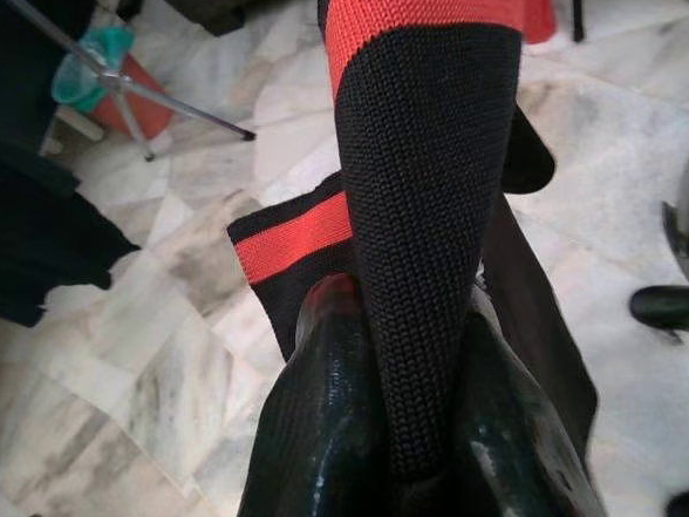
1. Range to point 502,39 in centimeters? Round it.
7 centimeters
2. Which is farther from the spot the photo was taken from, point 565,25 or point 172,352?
point 172,352
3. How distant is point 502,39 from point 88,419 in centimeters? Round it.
135 centimeters
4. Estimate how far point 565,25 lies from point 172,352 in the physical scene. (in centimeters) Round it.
113 centimeters
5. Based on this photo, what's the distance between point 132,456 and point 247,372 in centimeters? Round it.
35 centimeters
